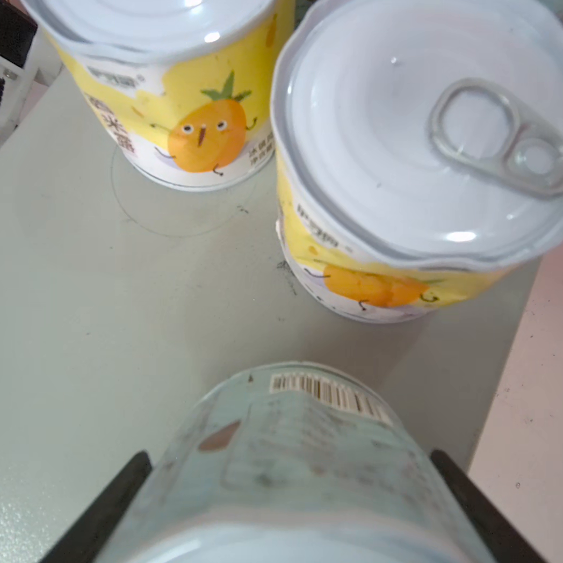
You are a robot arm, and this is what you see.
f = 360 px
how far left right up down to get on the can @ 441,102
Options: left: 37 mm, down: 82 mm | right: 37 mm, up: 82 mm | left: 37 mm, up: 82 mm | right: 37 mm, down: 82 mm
right: 37 mm, up: 82 mm
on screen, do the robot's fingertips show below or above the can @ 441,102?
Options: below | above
below
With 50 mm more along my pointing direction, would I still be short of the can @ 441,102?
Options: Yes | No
No
